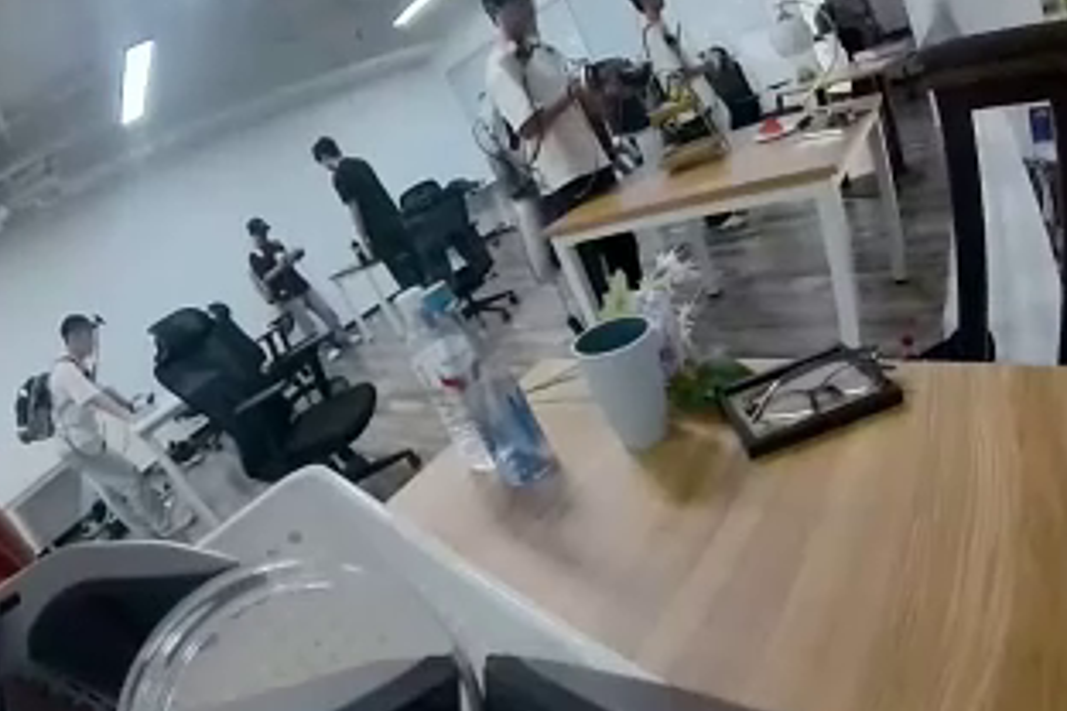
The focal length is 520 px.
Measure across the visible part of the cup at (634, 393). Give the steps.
Physical size ≈ 12.7 cm
Edge pixels: (605, 324), (655, 440)
Size in the image = √((655 − 605)² + (440 − 324)²) = 126 px
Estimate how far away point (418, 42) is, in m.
5.013
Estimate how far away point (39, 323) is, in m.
3.903
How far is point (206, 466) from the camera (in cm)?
414.0
